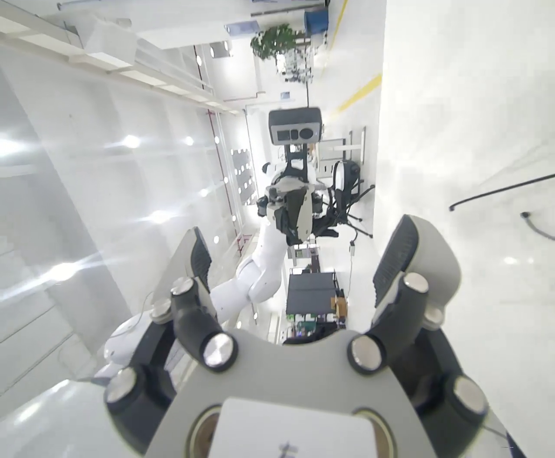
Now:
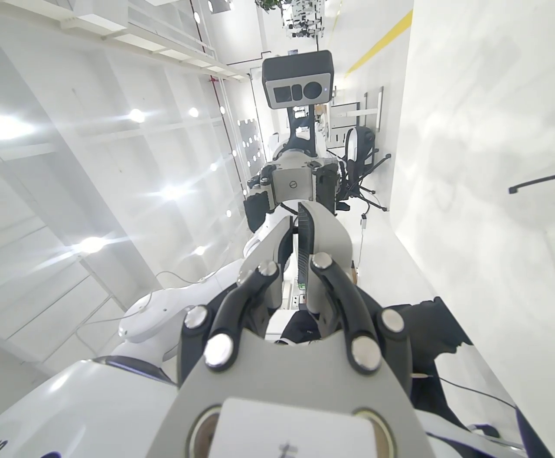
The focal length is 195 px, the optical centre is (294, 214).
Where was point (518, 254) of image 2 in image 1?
[467, 262]
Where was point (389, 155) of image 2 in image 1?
[373, 186]
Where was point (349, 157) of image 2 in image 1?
[337, 186]
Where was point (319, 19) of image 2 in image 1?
[308, 68]
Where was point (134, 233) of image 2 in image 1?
[112, 257]
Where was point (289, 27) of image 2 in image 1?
[282, 73]
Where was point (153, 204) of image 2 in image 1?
[137, 228]
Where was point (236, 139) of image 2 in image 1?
[229, 167]
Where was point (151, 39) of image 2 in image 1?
[154, 76]
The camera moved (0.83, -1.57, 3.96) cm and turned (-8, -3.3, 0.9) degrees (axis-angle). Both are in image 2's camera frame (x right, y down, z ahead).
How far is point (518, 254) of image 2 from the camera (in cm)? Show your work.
In image 1: (467, 262)
Lens distortion: small
Corrected for the turn = (467, 262) rotated by (8, 3.3, -0.9) degrees = (484, 233)
Parallax in x = 484 - 518 = -34 px
Pixels from centre = 484 - 294 = 190 px
Depth = (focal length × move right - pixels from centre × move ahead) / parallax = (195 × 0.83 - 190 × 3.96) / (-34) = (161.85 - 752.4) / (-34) = -590.55 / (-34) = 17.4 cm
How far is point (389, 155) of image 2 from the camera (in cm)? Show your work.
In image 1: (373, 186)
Lens distortion: small
Corrected for the turn = (373, 186) rotated by (8, 3.3, -0.9) degrees = (388, 155)
Parallax in x = 388 - 389 = -1 px, too small to triangulate
Estimated depth ≈ 220.1 cm
